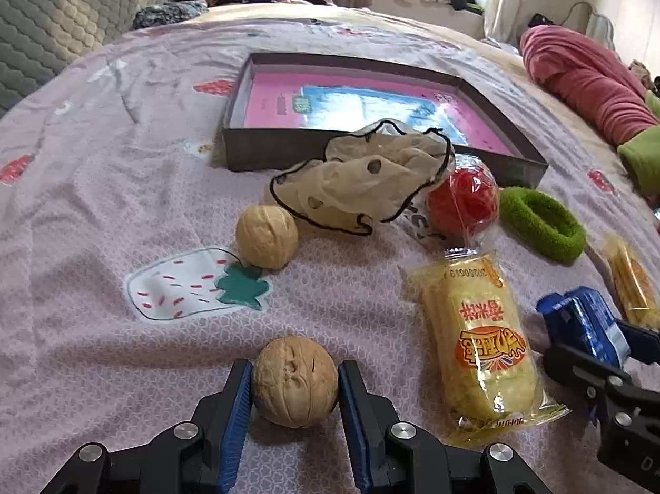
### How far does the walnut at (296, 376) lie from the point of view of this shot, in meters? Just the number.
0.11

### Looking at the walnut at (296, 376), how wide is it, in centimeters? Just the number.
3

